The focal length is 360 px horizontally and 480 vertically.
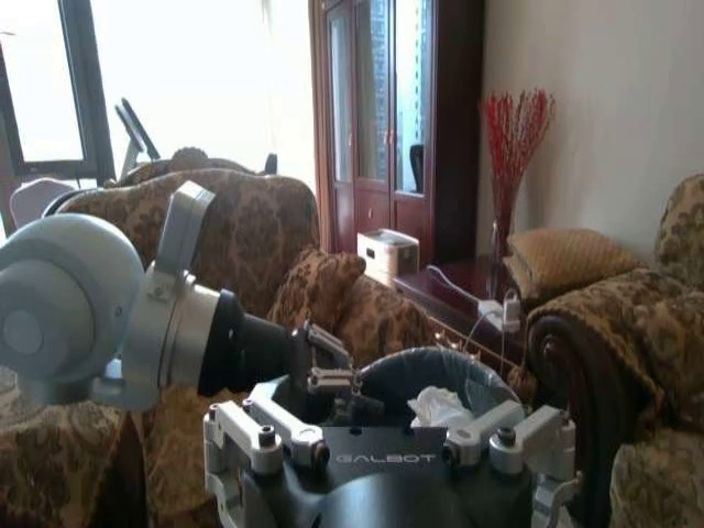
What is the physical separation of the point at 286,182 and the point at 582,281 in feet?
4.35

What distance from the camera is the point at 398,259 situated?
2.20 meters

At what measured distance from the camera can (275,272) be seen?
155.5 centimetres

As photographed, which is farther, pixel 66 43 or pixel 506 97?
pixel 66 43

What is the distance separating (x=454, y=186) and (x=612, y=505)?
1.68m

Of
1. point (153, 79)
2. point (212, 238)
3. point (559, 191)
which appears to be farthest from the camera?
point (153, 79)

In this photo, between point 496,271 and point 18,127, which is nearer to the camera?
point 496,271

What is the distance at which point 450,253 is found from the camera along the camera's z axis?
2.49m

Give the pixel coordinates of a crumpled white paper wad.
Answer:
(438, 407)

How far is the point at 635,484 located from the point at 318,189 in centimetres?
304.9

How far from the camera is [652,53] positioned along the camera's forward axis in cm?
161.2

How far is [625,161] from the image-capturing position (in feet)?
5.72

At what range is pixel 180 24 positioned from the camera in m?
2.93

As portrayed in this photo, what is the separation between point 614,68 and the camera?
1745 millimetres

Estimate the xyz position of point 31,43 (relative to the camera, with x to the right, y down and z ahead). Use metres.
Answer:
(-2.251, -1.158, 2.460)

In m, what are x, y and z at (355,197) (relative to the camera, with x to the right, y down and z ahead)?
(-0.012, -0.474, 3.210)

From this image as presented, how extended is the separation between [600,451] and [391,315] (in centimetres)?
70.5

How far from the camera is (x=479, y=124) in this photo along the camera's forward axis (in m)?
2.44
